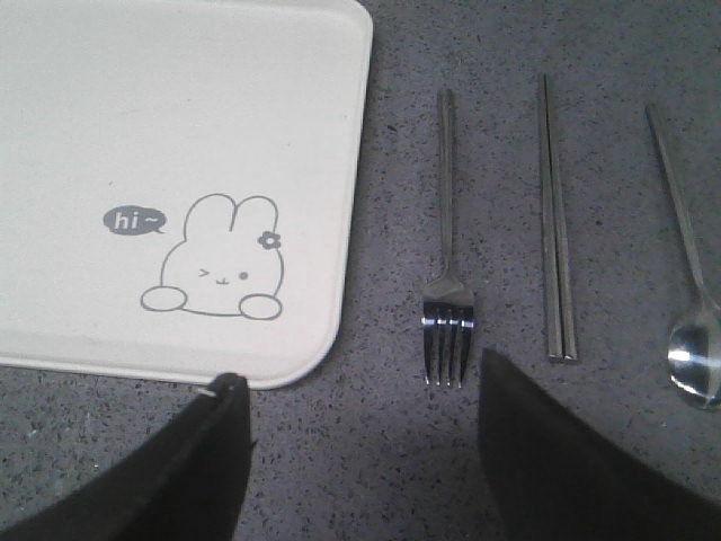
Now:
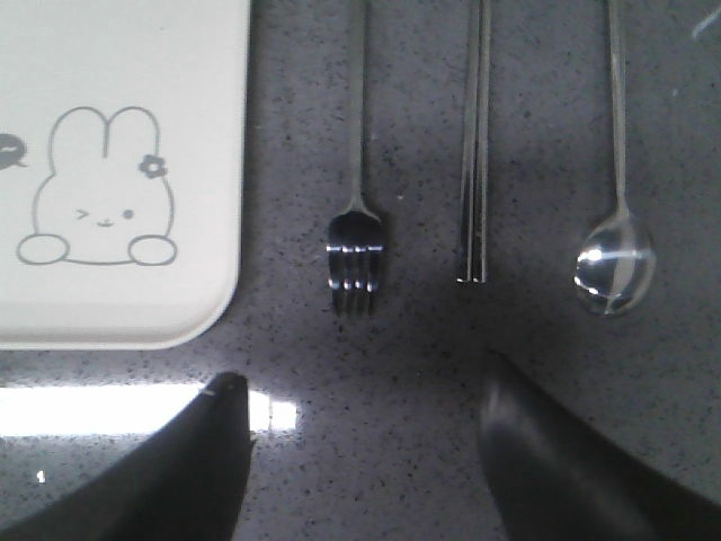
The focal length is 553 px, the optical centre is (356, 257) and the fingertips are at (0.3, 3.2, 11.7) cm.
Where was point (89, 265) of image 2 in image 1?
[202, 315]
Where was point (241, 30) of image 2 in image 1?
[352, 148]
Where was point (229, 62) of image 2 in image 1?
[340, 170]
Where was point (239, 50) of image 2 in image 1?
[349, 160]
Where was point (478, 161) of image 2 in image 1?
[559, 252]
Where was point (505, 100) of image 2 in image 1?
[577, 211]
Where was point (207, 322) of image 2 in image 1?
[302, 370]
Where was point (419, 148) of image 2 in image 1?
[502, 242]
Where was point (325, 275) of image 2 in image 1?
[416, 343]
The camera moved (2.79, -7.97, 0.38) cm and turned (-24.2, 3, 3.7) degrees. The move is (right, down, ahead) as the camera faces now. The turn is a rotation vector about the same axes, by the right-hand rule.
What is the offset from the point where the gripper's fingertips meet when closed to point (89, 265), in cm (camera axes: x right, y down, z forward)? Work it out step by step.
Match in image 1: (202, 315)
Lens distortion: small
Corrected for the turn = (202, 315) rotated by (24.2, -3, -3.7) degrees = (159, 86)
Disparity in y = 86 - 265 = -179 px
Pixels from centre = 86 - 257 = -171 px
Depth = (focal length * move down - pixels from centre * move ahead) / disparity = (553 * (-7.97) - (-171) * 0.38) / (-179) = (-4407.41 - (-64.98)) / (-179) = -4342.43 / (-179) = 24.3 cm
Right of the camera = (x - centre x) * depth / focal length = (89 - 356) * 24.3 / 553 = -11.7 cm
Down from the camera = (y - centre y) * depth / focal length = (265 - 257) * 24.3 / 553 = 0.4 cm
Offset = (right, down, depth) - fingertips = (-11.7, 0.4, 24.3) - (0.3, 3.2, 11.7) = (-12.0, -2.8, 12.6) cm
Would the fingertips close on that exact spot? no
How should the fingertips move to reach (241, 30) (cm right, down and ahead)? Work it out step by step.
Match in image 1: (352, 148)
Lens distortion: small
Corrected for the turn = (352, 148) rotated by (24.2, -3, -3.7) degrees = (302, -134)
Disparity in y = -134 - 30 = -164 px
Pixels from centre = -134 - 257 = -391 px
Depth = (focal length * move down - pixels from centre * move ahead) / disparity = (553 * (-7.97) - (-391) * 0.38) / (-164) = (-4407.41 - (-148.58)) / (-164) = -4258.83 / (-164) = 26.0 cm
Right of the camera ≈ -5.4 cm
Down from the camera ≈ -10.5 cm
Offset = (right, down, depth) - fingertips = (-5.4, -10.5, 26.0) - (0.3, 3.2, 11.7) = (-5.7, -13.7, 14.3) cm
Would the fingertips close on that exact spot? no
